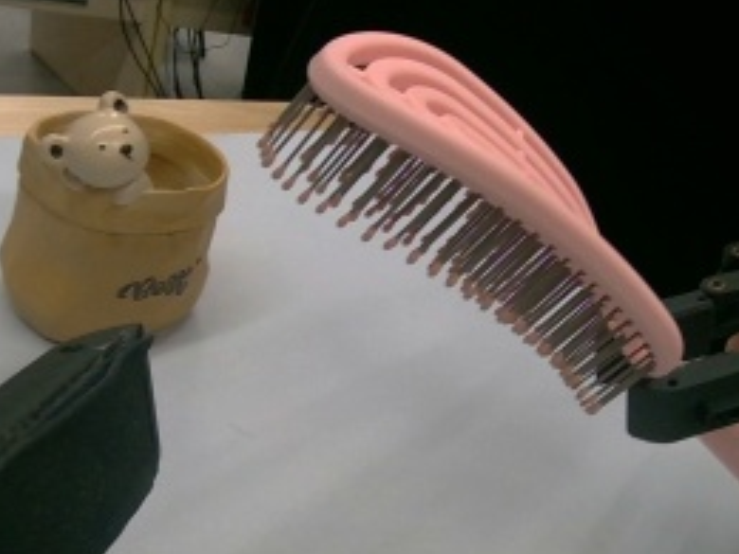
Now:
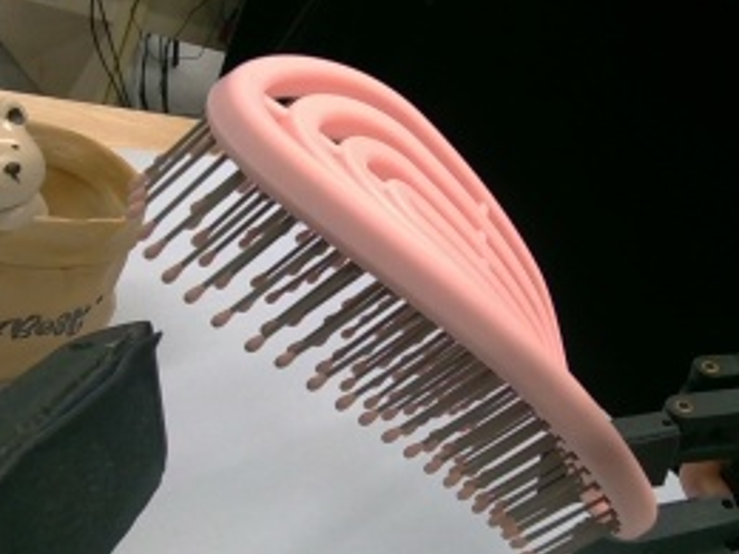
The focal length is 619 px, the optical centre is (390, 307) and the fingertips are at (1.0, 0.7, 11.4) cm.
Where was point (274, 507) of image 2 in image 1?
[370, 419]
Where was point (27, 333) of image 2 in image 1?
[145, 294]
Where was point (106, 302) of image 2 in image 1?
[203, 263]
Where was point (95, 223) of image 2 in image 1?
[191, 191]
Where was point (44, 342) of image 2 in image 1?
[156, 302]
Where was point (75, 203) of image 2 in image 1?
[166, 179]
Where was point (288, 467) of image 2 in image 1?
[378, 387]
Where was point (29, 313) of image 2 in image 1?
[146, 276]
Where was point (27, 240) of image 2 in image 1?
[139, 211]
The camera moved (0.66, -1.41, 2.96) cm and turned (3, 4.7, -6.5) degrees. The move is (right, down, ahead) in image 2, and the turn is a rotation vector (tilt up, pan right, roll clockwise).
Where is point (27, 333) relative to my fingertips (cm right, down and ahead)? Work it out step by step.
In image 1: (145, 294)
Lens distortion: small
Without the rotation = (145, 294) rotated by (-3, -4.7, 6.5) degrees = (86, 295)
Parallax in x = 86 − 27 = 59 px
Pixels from centre = 86 − 390 = -304 px
Depth = (focal length × move right − pixels from centre × move ahead) / parallax = (619 × 0.66 − (-304) × 2.96) / 59 = (408.54 − (-899.84)) / 59 = 1308.38 / 59 = 22.2 cm
Right of the camera = (x − centre x) × depth / focal length = (27 − 390) × 22.2 / 619 = -13.0 cm
Down from the camera = (y − centre y) × depth / focal length = (333 − 307) × 22.2 / 619 = 0.9 cm
Offset = (right, down, depth) − fingertips = (-13.0, 0.9, 22.2) − (1.0, 0.7, 11.4) = (-14.0, 0.2, 10.8) cm
Between the fingers? no
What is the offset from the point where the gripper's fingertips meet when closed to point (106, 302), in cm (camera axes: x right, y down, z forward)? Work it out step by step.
In image 1: (203, 263)
Lens distortion: small
Without the rotation = (203, 263) rotated by (-3, -4.7, 6.5) degrees = (151, 270)
Parallax in x = 151 − 106 = 45 px
Pixels from centre = 151 − 390 = -239 px
Depth = (focal length × move right − pixels from centre × move ahead) / parallax = (619 × 0.66 − (-239) × 2.96) / 45 = (408.54 − (-707.44)) / 45 = 1115.98 / 45 = 24.8 cm
Right of the camera = (x − centre x) × depth / focal length = (106 − 390) × 24.8 / 619 = -11.4 cm
Down from the camera = (y − centre y) × depth / focal length = (302 − 307) × 24.8 / 619 = -0.2 cm
Offset = (right, down, depth) − fingertips = (-11.4, -0.2, 24.8) − (1.0, 0.7, 11.4) = (-12.4, -0.9, 13.4) cm
Between the fingers? no
